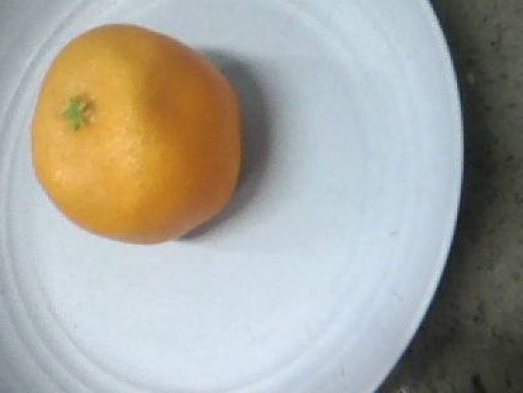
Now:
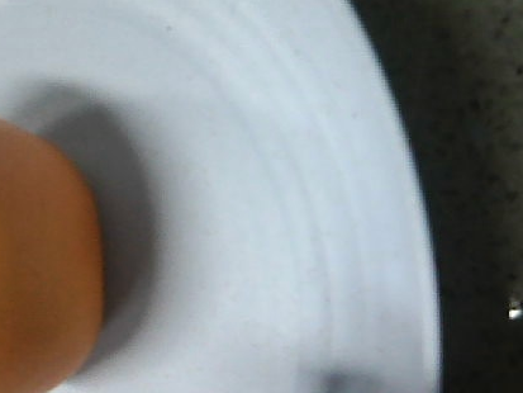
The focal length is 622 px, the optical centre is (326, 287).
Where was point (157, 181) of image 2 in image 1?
[273, 107]
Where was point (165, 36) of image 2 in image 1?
[290, 22]
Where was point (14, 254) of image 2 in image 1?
[213, 116]
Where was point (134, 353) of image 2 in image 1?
[246, 215]
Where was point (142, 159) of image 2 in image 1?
[264, 94]
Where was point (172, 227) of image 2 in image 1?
[281, 133]
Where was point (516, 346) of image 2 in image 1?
[490, 187]
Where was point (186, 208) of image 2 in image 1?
[292, 121]
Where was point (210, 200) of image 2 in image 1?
[309, 115]
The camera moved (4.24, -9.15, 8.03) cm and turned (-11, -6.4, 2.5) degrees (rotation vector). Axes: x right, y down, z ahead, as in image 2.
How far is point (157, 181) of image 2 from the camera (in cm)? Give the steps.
Match in image 1: (273, 107)
Lens distortion: small
With the camera's turn undone = (273, 107) rotated by (11, 6.4, -2.5) degrees = (330, -30)
Shift in y = -30 - 181 = -211 px
Pixels from centre = -30 - 287 = -317 px
Depth = (focal length * move down - pixels from centre * move ahead) / shift = (622 * (-9.15) - (-317) * 8.03) / (-211) = (-5691.3 - (-2545.51)) / (-211) = -3145.79 / (-211) = 14.9 cm
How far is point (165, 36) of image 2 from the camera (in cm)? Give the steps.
Match in image 1: (290, 22)
Lens distortion: small
With the camera's turn undone = (290, 22) rotated by (11, 6.4, -2.5) degrees = (344, -133)
Shift in x = 344 - 165 = 179 px
Pixels from centre = 344 - 326 = 18 px
Depth = (focal length * move right - pixels from centre * move ahead) / shift = (622 * 4.24 - 18 * 8.03) / 179 = (2637.28 - 144.54) / 179 = 2492.74 / 179 = 13.9 cm
